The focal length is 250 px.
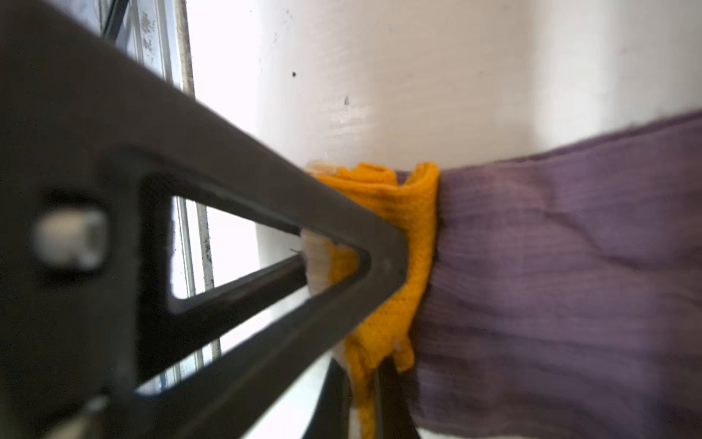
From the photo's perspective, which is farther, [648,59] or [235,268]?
[235,268]

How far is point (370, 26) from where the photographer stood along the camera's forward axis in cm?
9.1

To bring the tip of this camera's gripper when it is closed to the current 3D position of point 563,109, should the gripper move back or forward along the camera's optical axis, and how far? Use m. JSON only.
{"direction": "back", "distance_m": 0.026}

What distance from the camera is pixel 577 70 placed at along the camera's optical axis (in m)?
0.07

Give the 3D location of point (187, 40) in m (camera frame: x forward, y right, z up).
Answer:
(0.138, -0.096, 0.091)

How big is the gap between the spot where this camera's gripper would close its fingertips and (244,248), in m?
0.08

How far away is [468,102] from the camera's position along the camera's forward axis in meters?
0.08

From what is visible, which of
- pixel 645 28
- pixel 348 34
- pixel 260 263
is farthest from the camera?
pixel 260 263

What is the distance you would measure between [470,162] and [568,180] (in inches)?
1.01

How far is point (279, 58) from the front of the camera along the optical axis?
0.11m

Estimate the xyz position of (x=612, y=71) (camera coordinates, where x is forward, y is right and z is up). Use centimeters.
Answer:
(6.3, 6.5, 3.4)

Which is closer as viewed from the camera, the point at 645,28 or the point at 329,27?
the point at 645,28

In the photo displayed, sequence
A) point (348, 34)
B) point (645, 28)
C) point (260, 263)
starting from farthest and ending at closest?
point (260, 263), point (348, 34), point (645, 28)

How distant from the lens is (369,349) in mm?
75

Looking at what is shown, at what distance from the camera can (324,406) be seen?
62 mm

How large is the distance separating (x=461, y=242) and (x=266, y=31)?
0.394ft

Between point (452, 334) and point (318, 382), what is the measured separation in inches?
2.93

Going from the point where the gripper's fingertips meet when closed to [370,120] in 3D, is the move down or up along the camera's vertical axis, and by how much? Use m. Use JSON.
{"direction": "up", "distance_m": 0.084}

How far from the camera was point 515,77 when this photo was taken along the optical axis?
0.239 ft

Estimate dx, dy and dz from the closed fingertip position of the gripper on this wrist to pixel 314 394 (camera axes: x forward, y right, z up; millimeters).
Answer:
(28, -20, -34)

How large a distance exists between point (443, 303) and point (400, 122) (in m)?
0.06

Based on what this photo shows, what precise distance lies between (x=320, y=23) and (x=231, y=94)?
0.06 meters

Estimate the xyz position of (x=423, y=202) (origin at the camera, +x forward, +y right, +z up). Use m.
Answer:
(0.076, 0.020, 0.003)

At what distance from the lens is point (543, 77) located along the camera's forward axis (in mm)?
70

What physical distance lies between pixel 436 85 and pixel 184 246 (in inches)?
6.60

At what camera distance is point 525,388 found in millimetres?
78
